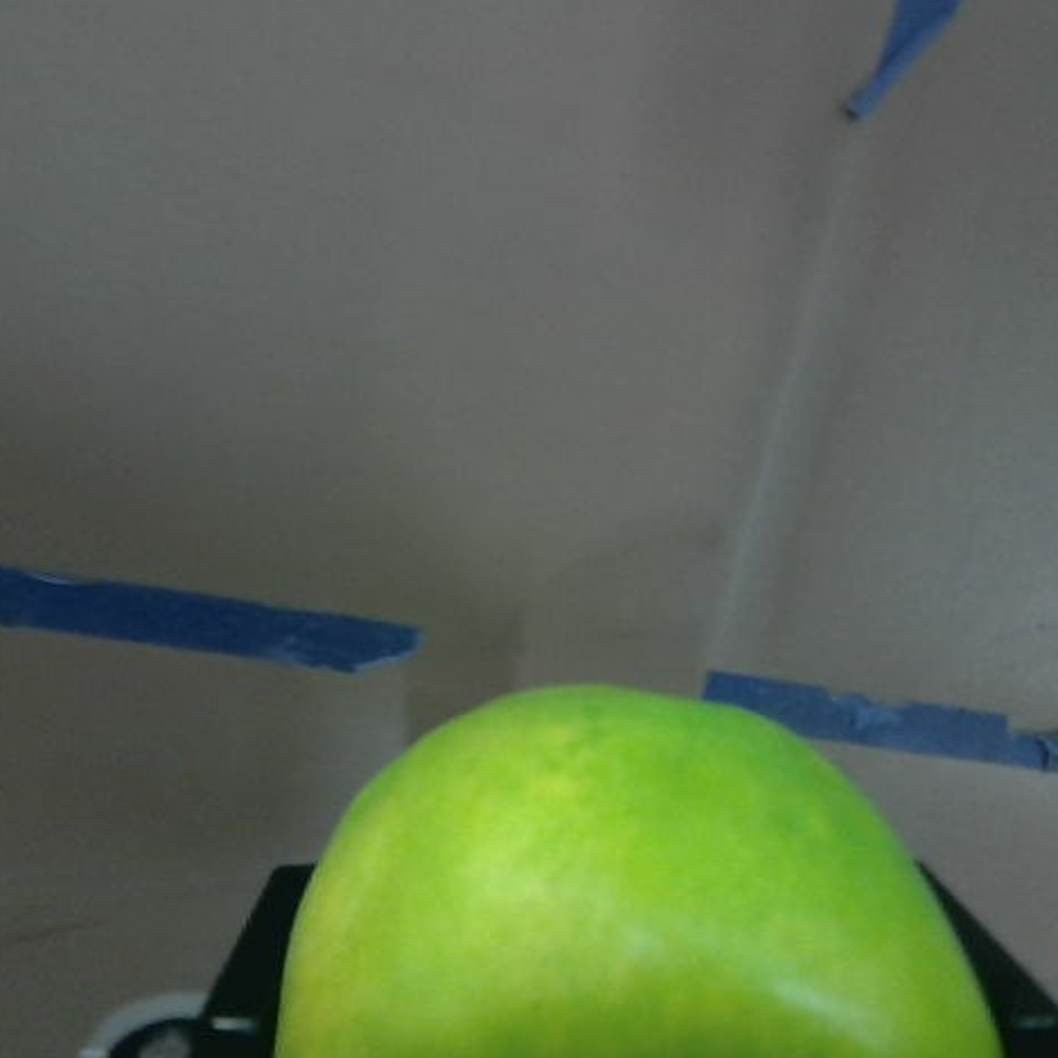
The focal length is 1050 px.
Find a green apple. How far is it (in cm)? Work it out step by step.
Location: (594, 871)
Opposite edges: (316, 871), (917, 871)
Span in the image = 917 - 316 = 601 px
Actual span ~ 8.0 cm
Distance = focal length * actual span / span in the image = 1050 * 8.0 / 601 = 14.0 cm
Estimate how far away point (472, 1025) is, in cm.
12.4
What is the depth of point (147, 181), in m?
0.153
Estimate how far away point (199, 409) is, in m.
0.162
